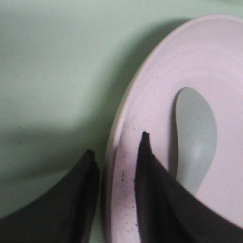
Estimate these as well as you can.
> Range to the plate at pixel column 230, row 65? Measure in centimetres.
About 21.1 cm.
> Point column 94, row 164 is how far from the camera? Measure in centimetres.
About 11.7 cm.
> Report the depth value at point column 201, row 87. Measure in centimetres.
About 19.7 cm.
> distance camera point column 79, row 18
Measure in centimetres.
About 14.7 cm.
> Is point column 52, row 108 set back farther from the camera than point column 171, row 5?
No.
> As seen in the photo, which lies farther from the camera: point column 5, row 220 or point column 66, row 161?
Point column 66, row 161.
